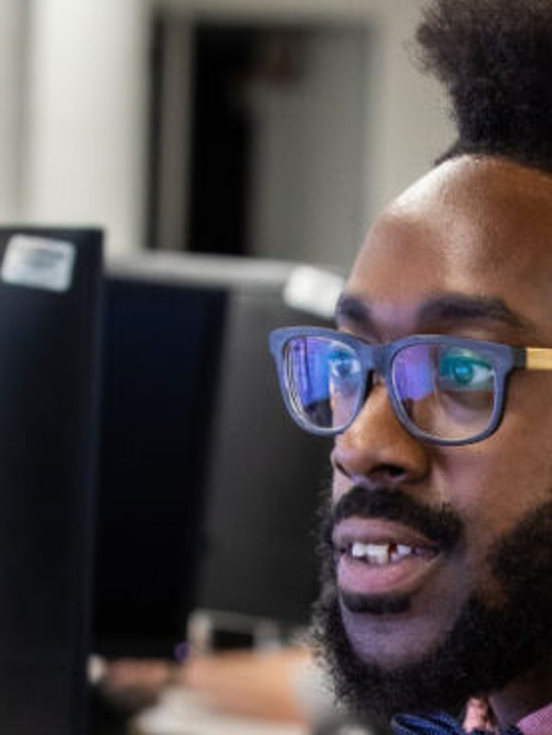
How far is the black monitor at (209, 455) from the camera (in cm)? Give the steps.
Edges: (189, 252), (174, 657)
Physical size ≈ 38.2 cm
Apparent size = √((189 - 174)² + (657 - 252)²) = 405 px
Focal length ≈ 4050 px
Distance = focal length · physical size / apparent size = 4050 · 38.2 / 405 = 382.0 cm
